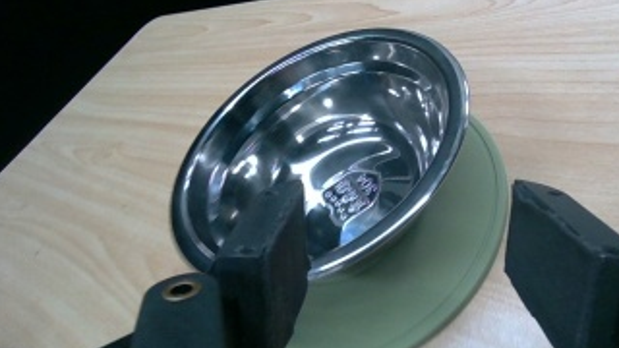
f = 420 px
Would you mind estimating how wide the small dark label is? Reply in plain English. 1.1 inches wide.
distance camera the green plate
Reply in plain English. 6.7 inches, roughly.
